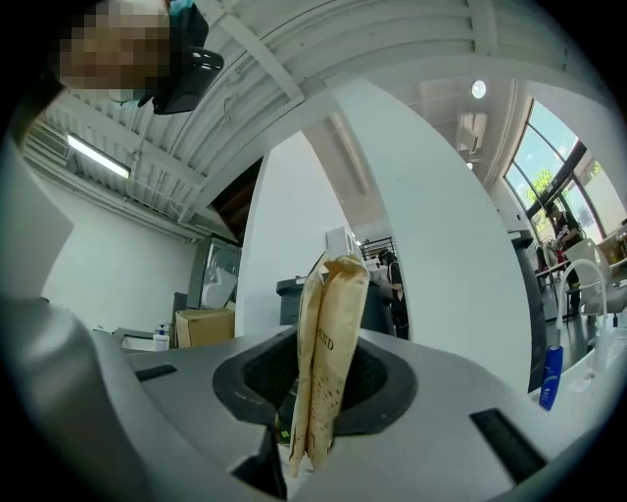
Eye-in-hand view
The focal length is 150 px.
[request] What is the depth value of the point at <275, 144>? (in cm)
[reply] 125.7 centimeters
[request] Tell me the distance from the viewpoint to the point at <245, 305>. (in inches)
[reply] 29.5 inches
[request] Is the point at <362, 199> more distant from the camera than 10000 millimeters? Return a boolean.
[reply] false
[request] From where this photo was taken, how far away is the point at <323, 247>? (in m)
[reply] 1.863 meters
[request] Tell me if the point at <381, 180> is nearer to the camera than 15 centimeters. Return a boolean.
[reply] false
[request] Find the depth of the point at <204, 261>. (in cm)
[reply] 138.2 centimeters
